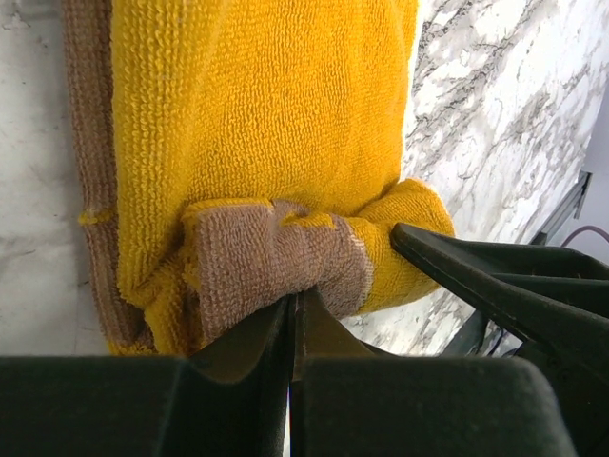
Q1. the depth at point 244,118? (in inches) A rough figure will do.
A1. 5

Q2. So how far away from us is point 26,312 in this picture? (in inches) A rough figure will do.
A2. 4

Q3. Please report the distance between the lens and point 527,129. (in inches) A rough figure will do.
A3. 14

Q4. Tell me how far it is between point 26,312 and point 330,90. (in inches) A rough figure will do.
A4. 4

